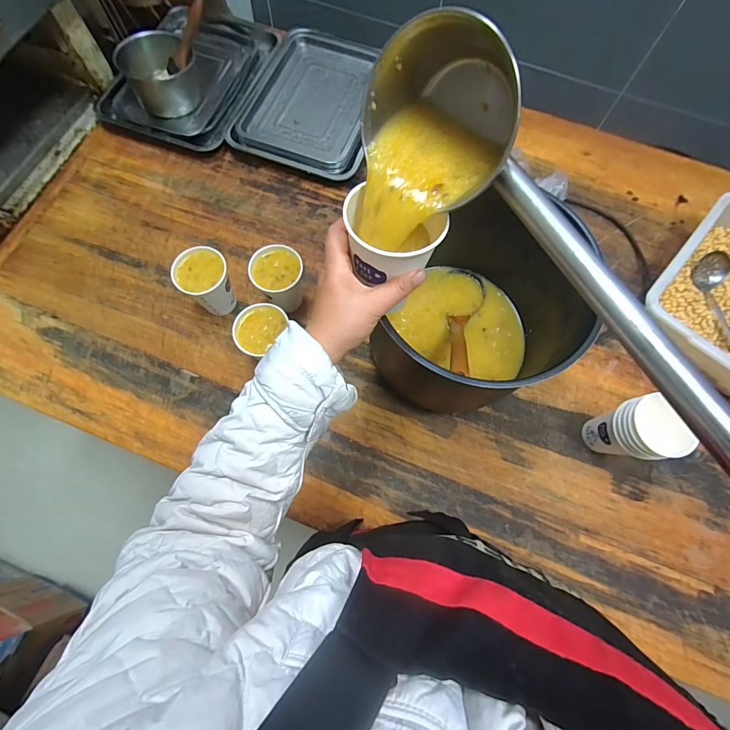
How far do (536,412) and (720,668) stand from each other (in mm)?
455

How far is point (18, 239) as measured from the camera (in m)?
0.795

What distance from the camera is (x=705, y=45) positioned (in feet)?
3.608

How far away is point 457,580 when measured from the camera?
0.246 metres

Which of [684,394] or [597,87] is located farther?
[597,87]

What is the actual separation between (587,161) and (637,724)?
1.028 metres

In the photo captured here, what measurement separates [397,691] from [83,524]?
179.0 centimetres

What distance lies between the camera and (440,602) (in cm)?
22.3

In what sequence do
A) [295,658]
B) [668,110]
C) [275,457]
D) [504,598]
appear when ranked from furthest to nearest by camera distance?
1. [668,110]
2. [275,457]
3. [504,598]
4. [295,658]

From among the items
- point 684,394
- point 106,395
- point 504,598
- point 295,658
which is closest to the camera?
point 295,658

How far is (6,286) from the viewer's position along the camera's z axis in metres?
0.769

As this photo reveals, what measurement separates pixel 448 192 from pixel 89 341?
72.7cm

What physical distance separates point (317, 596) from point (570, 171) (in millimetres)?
1010

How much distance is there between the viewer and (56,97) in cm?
85.4

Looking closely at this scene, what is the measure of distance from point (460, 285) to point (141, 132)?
772 mm

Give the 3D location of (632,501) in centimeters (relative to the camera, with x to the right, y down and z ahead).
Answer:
(45.8, 23.4, 65.7)

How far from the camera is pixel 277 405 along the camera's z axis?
12.42 inches

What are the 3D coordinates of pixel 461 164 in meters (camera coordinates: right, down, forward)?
(0.079, -0.164, 0.314)

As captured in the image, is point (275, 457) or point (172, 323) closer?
point (275, 457)

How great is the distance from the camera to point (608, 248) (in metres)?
0.804

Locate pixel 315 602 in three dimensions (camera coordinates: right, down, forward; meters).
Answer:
(-0.026, 0.125, 0.203)

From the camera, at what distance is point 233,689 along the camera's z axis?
0.151 m

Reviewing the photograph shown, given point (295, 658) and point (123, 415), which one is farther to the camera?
point (123, 415)
